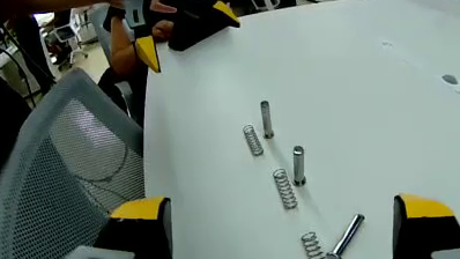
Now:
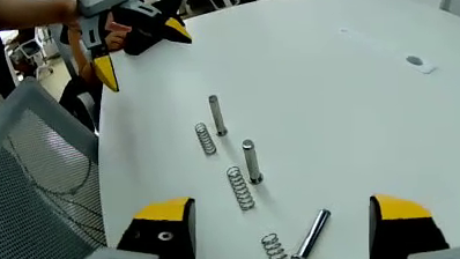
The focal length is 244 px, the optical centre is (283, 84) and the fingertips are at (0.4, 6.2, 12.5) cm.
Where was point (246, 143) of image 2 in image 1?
[297, 149]
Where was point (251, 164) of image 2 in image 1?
[297, 168]
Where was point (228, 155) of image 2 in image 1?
[274, 157]
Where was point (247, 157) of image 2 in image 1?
[296, 162]
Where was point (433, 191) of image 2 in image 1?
[458, 200]
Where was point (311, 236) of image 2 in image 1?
[345, 237]
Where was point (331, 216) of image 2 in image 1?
[365, 220]
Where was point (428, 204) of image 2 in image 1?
[451, 205]
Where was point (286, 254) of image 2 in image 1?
[321, 252]
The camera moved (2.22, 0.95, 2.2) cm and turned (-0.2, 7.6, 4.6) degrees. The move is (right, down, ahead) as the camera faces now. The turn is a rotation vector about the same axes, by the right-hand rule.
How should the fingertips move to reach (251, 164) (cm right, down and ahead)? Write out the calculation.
Match in image 1: (297, 168)
Lens distortion: too large to triangulate
Depth by eye ≈ 23.5 cm
Right of the camera ≈ -3.2 cm
Down from the camera ≈ 8.1 cm
Offset = (right, down, depth) - fingertips = (-3.2, 8.1, 23.5) - (0.4, 6.2, 12.5) = (-3.6, 1.9, 11.0) cm
Between the fingers? no
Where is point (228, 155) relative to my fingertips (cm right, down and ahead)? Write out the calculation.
Match in image 1: (274, 157)
Lens distortion: too large to triangulate
Depth by eye ≈ 28.7 cm
Right of the camera ≈ -6.8 cm
Down from the camera ≈ 8.8 cm
Offset = (right, down, depth) - fingertips = (-6.8, 8.8, 28.7) - (0.4, 6.2, 12.5) = (-7.2, 2.6, 16.2) cm
Between the fingers? no
